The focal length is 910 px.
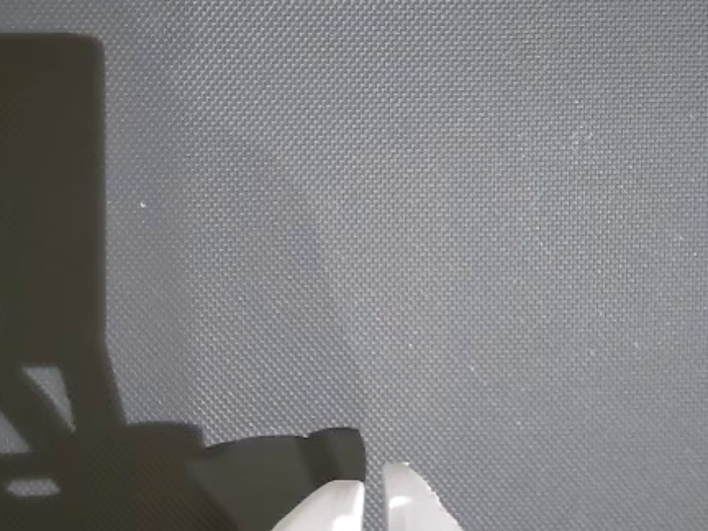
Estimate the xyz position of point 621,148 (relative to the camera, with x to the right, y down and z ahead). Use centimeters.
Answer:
(4.2, -1.8, 13.5)

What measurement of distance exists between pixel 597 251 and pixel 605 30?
0.04 meters

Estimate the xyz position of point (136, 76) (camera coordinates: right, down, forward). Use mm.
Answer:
(-34, -29, 132)

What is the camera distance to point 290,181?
0.13m

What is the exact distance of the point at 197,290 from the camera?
13.4 cm

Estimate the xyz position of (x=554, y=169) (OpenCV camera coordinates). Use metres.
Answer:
(0.031, -0.015, 0.135)

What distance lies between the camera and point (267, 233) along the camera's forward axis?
0.441 feet

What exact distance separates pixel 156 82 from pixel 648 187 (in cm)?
7.8

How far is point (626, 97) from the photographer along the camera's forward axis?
0.14 metres

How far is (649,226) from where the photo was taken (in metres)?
0.14

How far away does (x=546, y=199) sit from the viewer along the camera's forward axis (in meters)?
0.14

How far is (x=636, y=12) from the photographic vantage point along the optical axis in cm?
13.4

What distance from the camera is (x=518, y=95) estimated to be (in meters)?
0.13

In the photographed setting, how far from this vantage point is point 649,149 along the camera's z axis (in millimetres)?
135
